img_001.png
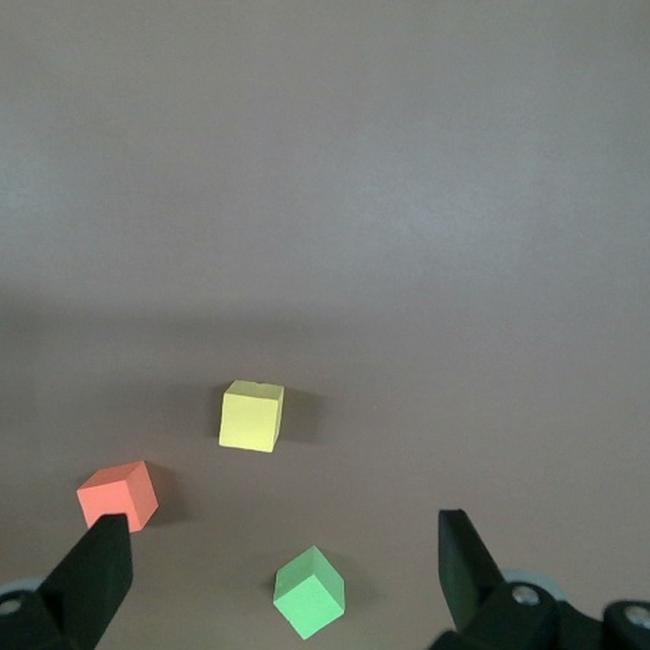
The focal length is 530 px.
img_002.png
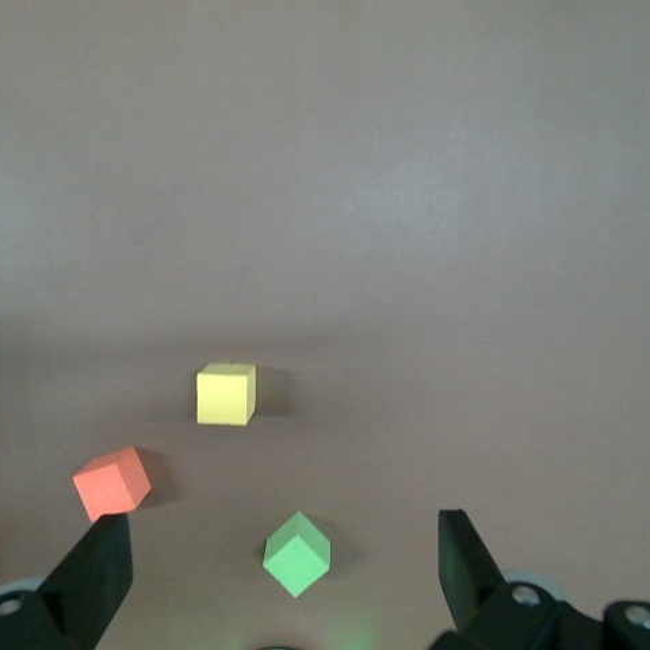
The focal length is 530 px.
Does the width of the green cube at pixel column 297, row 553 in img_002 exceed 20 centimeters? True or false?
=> False.
